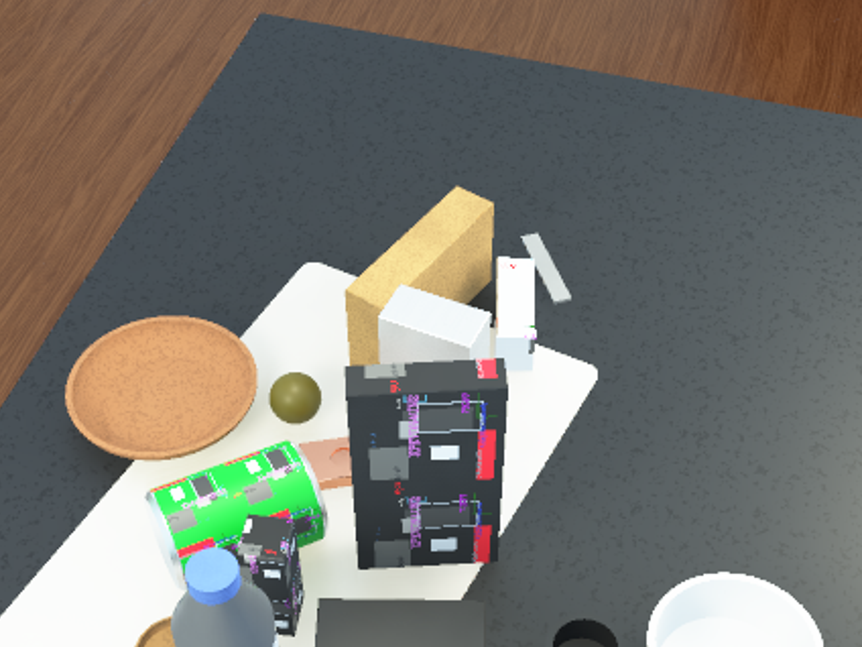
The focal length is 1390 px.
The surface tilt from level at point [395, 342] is 90°.
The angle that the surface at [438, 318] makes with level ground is 0°.
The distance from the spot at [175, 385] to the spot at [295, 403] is 0.113 meters.
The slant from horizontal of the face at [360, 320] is 90°.
